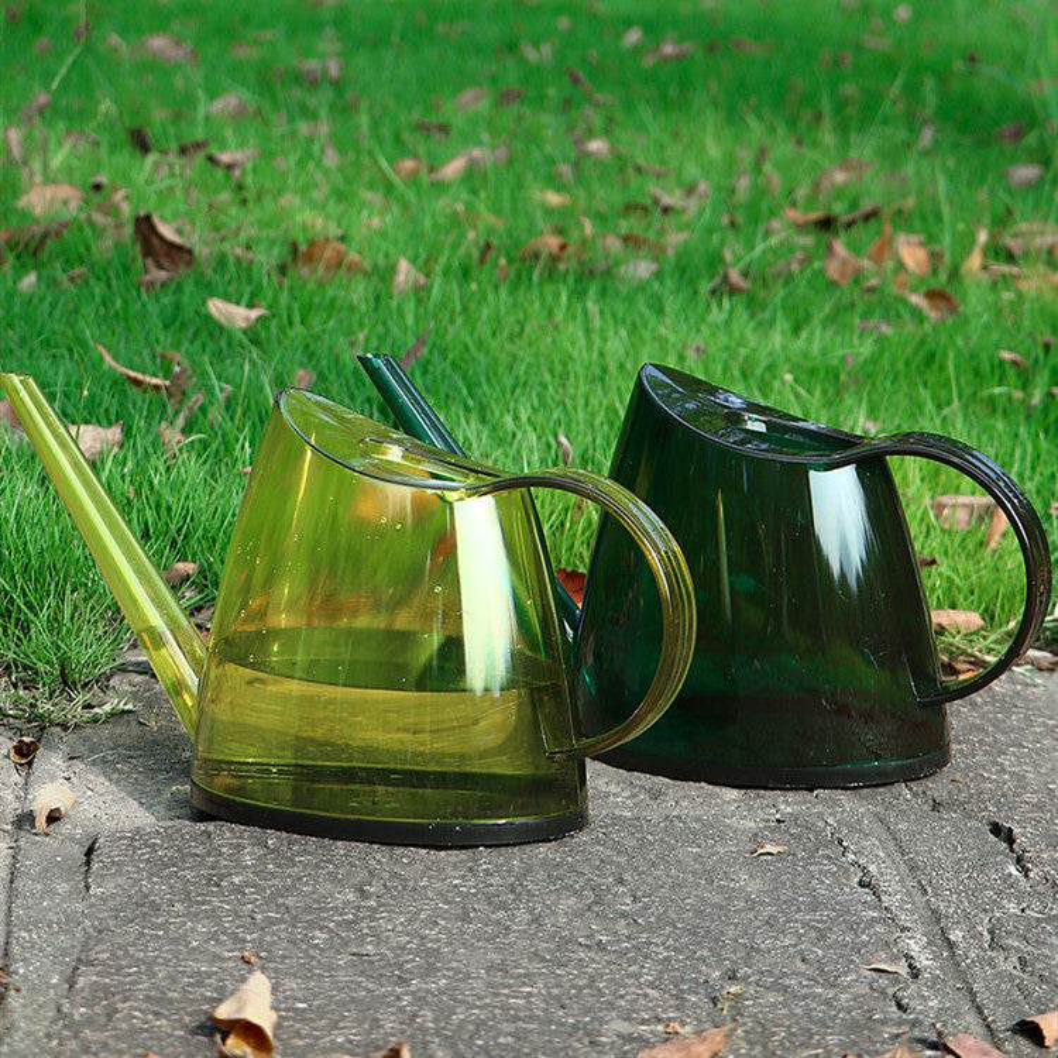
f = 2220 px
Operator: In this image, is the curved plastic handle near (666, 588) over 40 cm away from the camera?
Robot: yep
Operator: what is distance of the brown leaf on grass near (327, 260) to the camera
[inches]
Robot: 59.7 in
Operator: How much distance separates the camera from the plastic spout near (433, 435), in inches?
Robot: 36.4 in
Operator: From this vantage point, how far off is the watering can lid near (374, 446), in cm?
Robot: 83.4 cm
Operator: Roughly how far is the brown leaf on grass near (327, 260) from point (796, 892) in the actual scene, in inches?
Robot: 31.5 in
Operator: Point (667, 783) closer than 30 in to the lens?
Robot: nope
